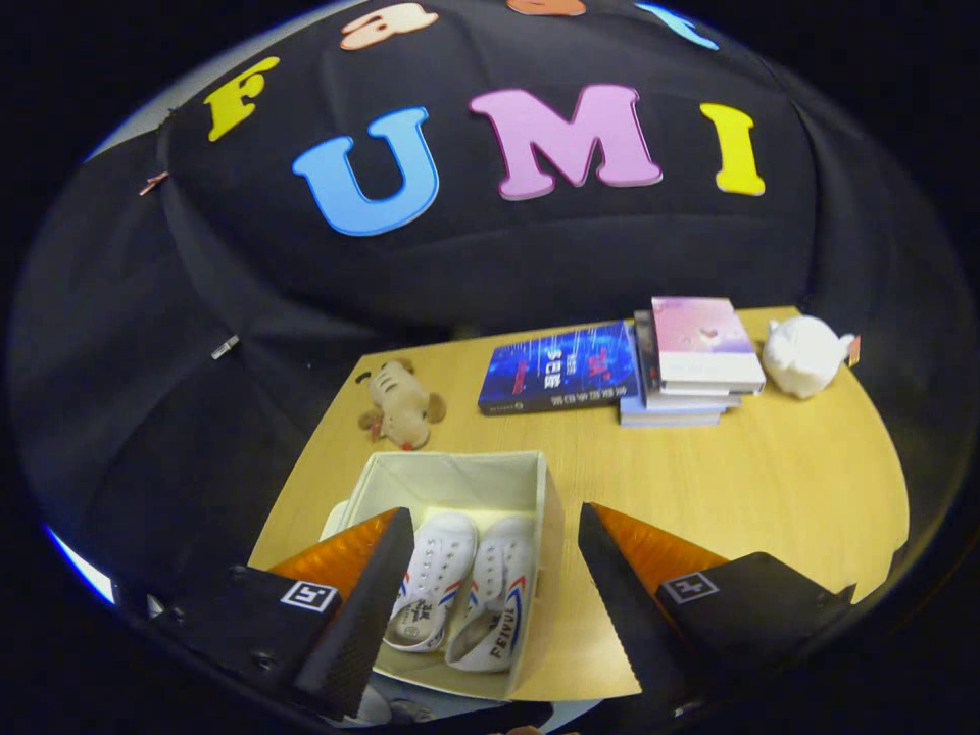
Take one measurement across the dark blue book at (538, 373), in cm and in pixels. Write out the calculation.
Real size ≈ 27.2 cm
Opposite edges: (484, 382), (636, 359)
Size in the image = sqrt((636 - 484)^2 + (382 - 359)^2) = 154 px
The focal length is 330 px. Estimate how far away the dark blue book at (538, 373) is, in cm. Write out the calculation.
Depth = focal length * real size / size in the image = 330 * 27.2 / 154 = 58.3 cm
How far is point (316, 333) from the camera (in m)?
0.921
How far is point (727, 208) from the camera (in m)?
0.543
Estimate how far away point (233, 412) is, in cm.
81.1
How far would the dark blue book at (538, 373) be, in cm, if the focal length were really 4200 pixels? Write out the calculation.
Depth = focal length * real size / size in the image = 4200 * 27.2 / 154 = 741.8 cm
